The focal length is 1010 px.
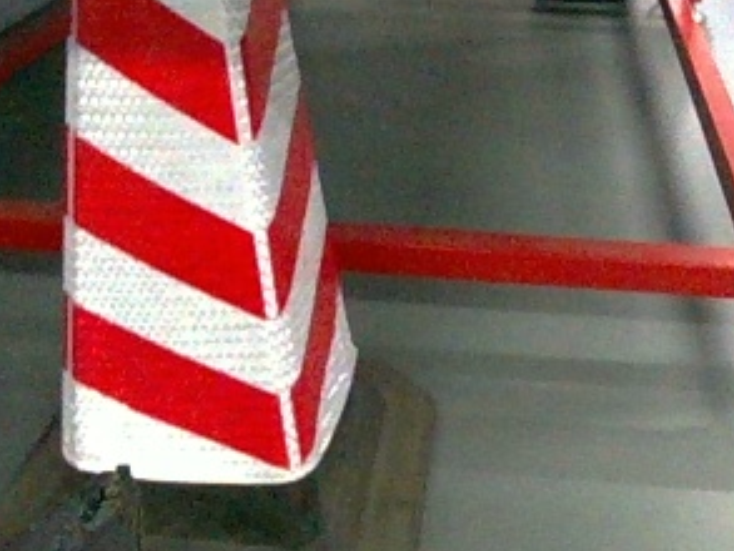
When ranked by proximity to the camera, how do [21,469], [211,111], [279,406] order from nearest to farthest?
[211,111] < [279,406] < [21,469]

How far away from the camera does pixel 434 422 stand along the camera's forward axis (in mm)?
990

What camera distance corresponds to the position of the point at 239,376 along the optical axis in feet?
2.477

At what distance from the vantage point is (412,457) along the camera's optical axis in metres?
0.923

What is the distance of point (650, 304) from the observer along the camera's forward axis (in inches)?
47.12

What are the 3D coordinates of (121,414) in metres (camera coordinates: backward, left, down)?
(-0.782, 0.189, 0.107)

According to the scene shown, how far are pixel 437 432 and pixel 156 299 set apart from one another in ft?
1.216

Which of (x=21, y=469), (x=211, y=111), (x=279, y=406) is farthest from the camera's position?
(x=21, y=469)

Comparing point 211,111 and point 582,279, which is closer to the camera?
point 211,111

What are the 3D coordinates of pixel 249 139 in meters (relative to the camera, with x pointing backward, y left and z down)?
(-0.678, 0.079, -0.093)

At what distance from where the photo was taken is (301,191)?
784mm

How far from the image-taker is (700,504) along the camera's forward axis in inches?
35.21

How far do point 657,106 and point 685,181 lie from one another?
34.3cm

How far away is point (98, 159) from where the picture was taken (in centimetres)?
69.5

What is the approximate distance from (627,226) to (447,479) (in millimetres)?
589

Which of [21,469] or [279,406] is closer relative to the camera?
[279,406]

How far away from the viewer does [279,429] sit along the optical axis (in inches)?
30.43

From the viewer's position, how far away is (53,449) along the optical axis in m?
0.955

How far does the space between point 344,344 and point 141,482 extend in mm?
209

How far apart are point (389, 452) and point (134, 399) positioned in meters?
0.255

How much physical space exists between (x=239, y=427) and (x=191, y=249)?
0.150 meters

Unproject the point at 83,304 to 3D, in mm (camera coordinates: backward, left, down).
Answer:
(-736, 205, 21)

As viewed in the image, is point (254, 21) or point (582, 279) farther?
point (582, 279)
